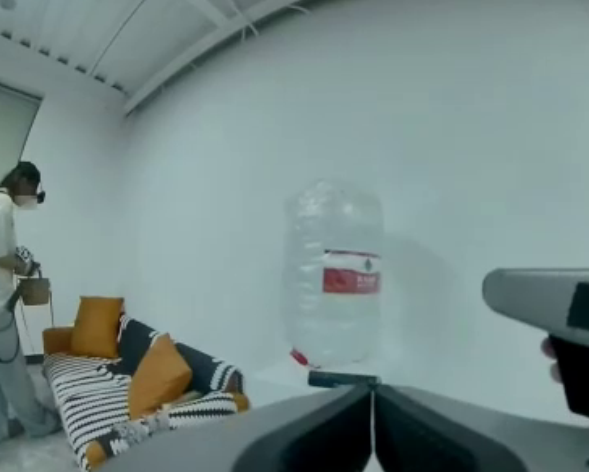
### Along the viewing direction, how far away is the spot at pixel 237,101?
In this image, the depth of the spot at pixel 237,101 is roughly 1.472 metres.

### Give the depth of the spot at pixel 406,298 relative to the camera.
From the lens, the spot at pixel 406,298 is about 0.682 metres away.

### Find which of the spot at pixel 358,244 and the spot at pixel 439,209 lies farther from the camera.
For the spot at pixel 358,244 versus the spot at pixel 439,209, the deeper object is the spot at pixel 439,209.

